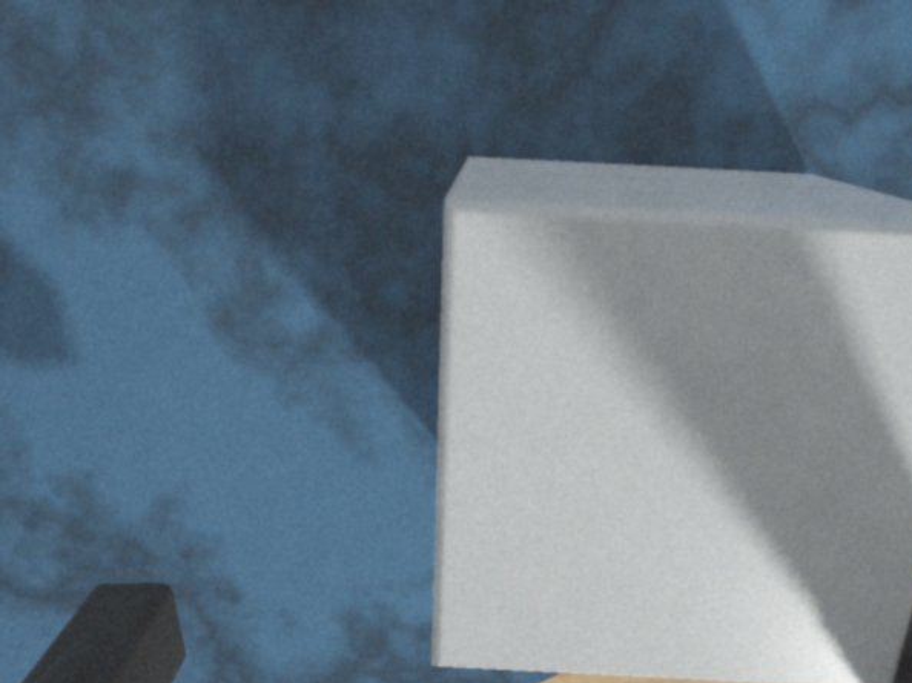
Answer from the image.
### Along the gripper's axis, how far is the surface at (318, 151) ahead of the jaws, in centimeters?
3.3 cm

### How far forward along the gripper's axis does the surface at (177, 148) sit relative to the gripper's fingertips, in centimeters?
3.3 cm

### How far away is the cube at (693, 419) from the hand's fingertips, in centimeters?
4.2 cm

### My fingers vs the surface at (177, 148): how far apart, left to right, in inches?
left by 1.8 in

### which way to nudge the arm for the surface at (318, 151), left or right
left

